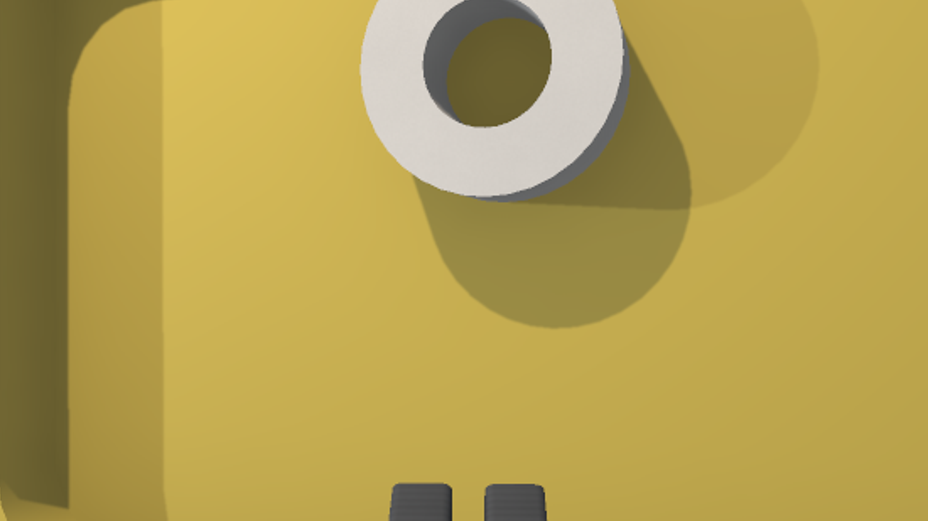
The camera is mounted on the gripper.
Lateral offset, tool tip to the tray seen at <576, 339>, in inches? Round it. right: 1 in
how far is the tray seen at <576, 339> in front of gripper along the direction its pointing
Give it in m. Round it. 0.09 m
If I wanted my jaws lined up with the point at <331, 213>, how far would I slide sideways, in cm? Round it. left: 4 cm
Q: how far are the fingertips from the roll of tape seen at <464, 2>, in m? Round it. 0.13 m
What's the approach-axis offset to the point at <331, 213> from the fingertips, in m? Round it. 0.13 m
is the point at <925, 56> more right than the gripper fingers yes
